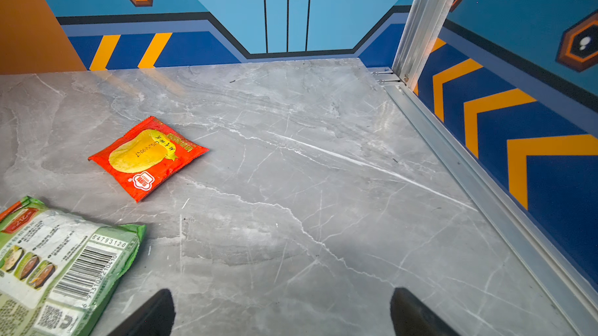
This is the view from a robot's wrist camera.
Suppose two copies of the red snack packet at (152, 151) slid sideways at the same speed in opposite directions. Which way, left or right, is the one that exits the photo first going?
Left.
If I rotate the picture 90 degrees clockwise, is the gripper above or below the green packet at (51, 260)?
Below.
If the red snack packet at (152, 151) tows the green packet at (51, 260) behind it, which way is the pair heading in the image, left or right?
Right.
